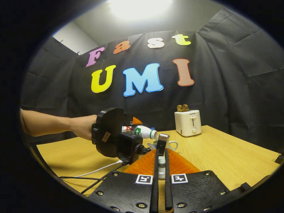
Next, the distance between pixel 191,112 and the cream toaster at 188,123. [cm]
Just about 6.5cm.
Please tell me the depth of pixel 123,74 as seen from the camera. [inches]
Around 32.8in.
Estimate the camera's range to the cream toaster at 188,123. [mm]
I'd estimate 454mm.
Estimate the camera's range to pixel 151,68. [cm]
Its depth is about 79.1cm.
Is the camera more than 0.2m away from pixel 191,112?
yes
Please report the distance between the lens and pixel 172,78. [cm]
That's 74.1cm.
